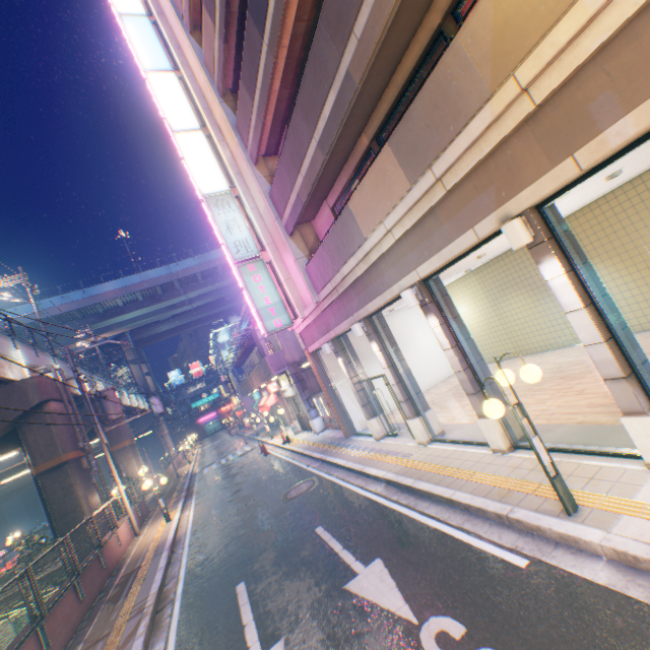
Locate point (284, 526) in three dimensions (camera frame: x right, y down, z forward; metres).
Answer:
(-1.15, 5.80, 9.34)

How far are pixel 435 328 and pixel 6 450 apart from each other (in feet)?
69.3

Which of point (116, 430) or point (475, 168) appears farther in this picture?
point (116, 430)

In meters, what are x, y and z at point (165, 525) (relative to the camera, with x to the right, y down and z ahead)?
(-7.40, 9.28, 15.04)

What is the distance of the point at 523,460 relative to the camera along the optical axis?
6.52 meters

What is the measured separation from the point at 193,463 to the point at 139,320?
29.1 metres

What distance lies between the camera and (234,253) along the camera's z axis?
567 inches

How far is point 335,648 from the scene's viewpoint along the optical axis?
4.61 metres

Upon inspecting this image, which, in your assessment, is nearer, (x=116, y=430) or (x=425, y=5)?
(x=425, y=5)

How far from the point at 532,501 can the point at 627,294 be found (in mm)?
8930

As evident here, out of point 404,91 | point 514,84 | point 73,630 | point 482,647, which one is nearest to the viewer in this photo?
point 482,647

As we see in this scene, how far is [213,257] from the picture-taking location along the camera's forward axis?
50.9m

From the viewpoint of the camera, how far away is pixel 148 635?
23.0 feet

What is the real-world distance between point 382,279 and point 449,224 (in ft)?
8.60

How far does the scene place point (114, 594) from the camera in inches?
387

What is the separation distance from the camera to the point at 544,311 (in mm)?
12766

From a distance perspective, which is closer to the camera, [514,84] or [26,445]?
[514,84]

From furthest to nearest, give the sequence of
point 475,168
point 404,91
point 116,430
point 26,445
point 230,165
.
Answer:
1. point 116,430
2. point 26,445
3. point 230,165
4. point 404,91
5. point 475,168

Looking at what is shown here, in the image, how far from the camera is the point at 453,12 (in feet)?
19.7

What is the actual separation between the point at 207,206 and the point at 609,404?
15.4 metres

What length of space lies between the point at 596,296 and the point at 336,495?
829 centimetres

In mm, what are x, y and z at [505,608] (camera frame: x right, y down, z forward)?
(2225, 3504, 4012)

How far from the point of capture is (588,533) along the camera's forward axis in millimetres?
4223
